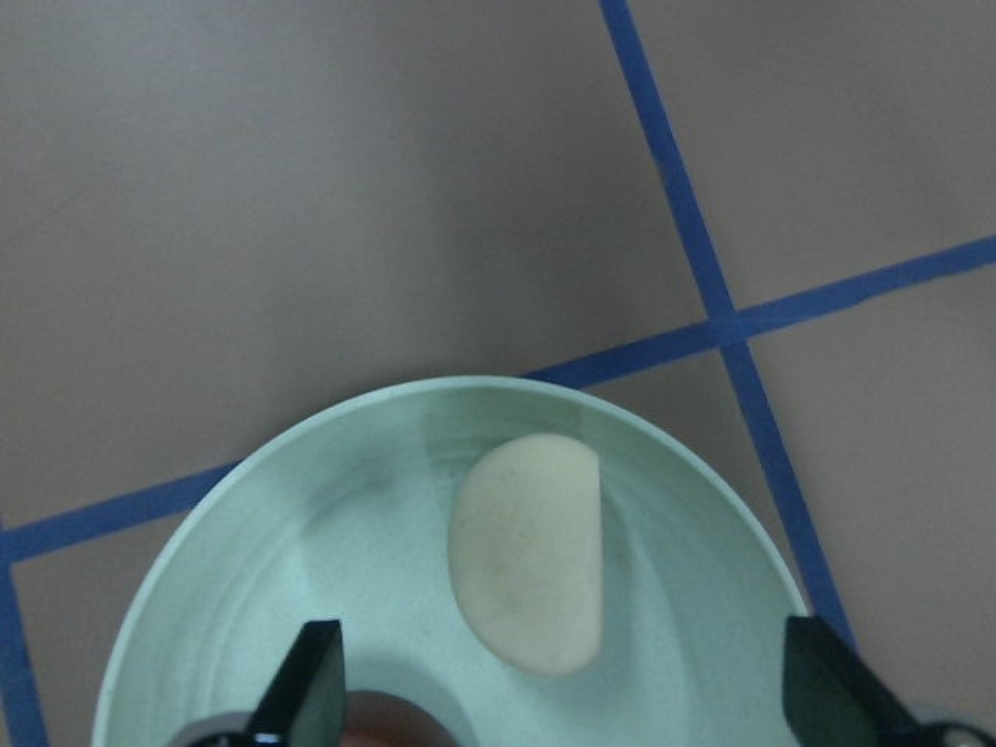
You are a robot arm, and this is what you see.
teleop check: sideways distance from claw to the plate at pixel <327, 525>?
65 millimeters left
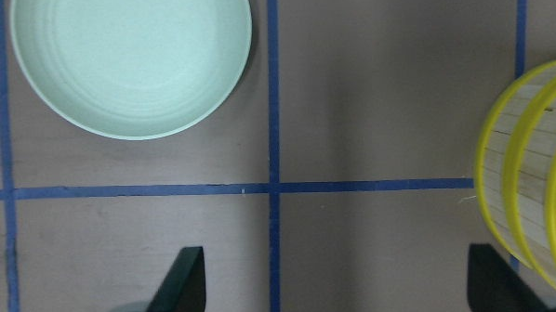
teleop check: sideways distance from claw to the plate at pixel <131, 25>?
164 millimeters left
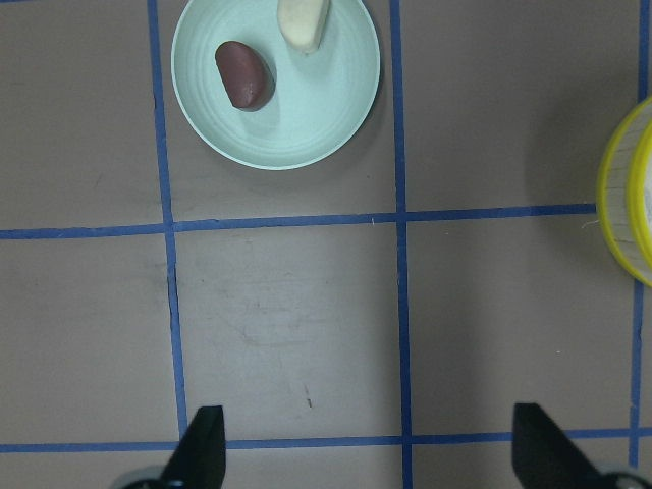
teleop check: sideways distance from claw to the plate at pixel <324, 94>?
17 millimeters left
